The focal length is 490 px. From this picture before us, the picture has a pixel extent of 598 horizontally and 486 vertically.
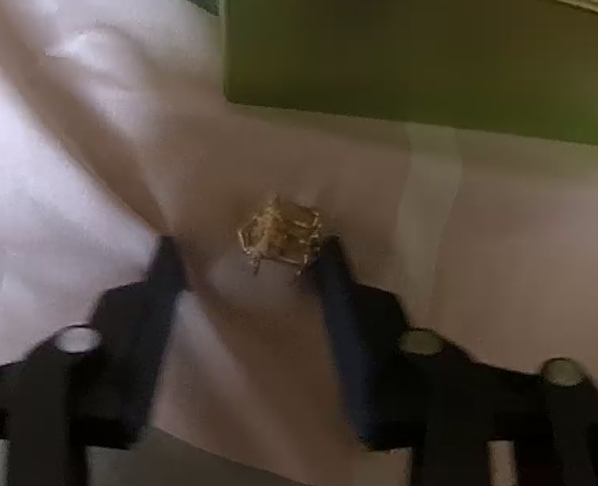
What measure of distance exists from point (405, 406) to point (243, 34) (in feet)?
0.250

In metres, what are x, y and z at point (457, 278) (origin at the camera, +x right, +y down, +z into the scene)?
(0.045, 0.012, 0.135)

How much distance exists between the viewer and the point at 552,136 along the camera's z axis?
13.9cm

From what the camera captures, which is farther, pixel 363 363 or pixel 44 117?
pixel 44 117

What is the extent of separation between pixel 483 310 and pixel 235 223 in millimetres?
76

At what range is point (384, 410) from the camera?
0.077 m

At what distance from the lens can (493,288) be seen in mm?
137

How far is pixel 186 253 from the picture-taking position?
0.414ft

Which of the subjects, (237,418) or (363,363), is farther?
(237,418)

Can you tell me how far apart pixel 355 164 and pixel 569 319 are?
3.43 inches

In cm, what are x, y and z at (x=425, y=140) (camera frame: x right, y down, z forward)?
(3.7, -2.8, 13.6)

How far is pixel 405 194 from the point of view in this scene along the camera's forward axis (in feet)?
0.441

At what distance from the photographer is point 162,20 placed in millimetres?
129

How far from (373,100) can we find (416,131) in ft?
0.069

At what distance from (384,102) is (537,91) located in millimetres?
40

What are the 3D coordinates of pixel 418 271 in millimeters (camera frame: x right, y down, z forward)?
(33, 9, 134)

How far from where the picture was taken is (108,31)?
0.127 m

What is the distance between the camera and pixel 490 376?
3.17 inches

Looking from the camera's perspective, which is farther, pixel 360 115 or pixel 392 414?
pixel 360 115

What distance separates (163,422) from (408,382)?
0.072 meters

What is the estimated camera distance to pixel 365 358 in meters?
0.085
